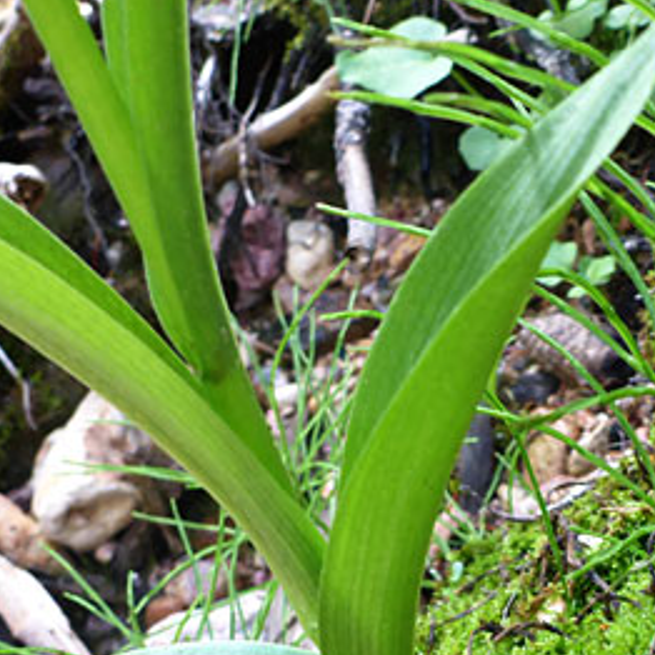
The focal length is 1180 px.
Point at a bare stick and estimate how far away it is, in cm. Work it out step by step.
Location: (273, 128)
Opposite edges: (203, 178), (336, 83)
Size in pixels = √((336 - 203)² + (178 - 83)²) = 163 px
True size ≈ 5.2 cm
Distance = focal length × true size / size in pixels = 1180 × 5.2 / 163 = 37.6 cm
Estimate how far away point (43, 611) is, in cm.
32.2
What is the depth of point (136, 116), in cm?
16.3
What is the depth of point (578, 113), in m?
0.145
